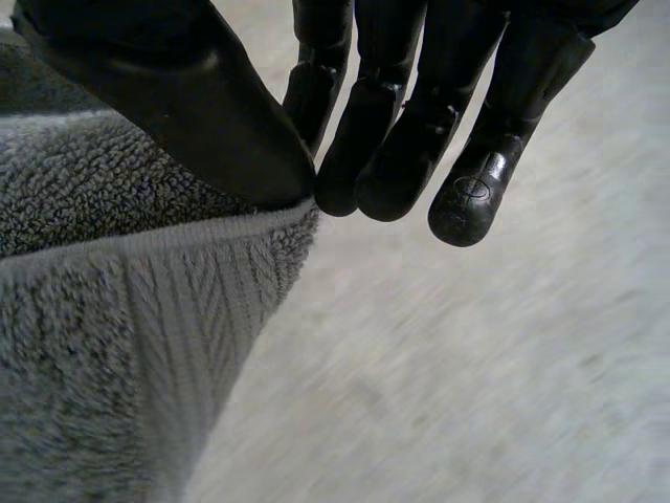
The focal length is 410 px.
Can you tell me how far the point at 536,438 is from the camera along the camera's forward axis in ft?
1.712

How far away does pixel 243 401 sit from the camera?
1.624ft

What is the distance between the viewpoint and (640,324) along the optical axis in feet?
1.955

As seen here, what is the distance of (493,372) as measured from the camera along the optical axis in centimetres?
54.5

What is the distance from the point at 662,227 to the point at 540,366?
1.096 feet

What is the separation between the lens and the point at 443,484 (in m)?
0.490

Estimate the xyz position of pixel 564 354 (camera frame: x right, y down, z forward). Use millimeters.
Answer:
(323, 147, 566)

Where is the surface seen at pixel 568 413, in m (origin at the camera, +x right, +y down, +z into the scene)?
(0.313, 0.218, 0.538)

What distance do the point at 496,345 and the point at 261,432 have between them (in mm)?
328

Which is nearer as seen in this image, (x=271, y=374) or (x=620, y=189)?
(x=271, y=374)

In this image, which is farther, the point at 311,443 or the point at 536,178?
the point at 536,178

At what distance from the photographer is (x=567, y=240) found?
633 mm

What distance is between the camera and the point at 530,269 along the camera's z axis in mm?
607

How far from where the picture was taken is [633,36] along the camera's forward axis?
2.665ft

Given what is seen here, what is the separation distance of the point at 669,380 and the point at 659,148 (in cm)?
40.5

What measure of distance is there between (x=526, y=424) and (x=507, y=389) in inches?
1.88

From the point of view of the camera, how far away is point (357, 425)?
0.501 meters

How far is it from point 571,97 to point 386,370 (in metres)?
0.597

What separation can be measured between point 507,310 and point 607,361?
6.10 inches

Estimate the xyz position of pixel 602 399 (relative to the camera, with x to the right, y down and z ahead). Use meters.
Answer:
(0.365, 0.204, 0.550)

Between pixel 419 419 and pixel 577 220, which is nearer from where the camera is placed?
pixel 419 419
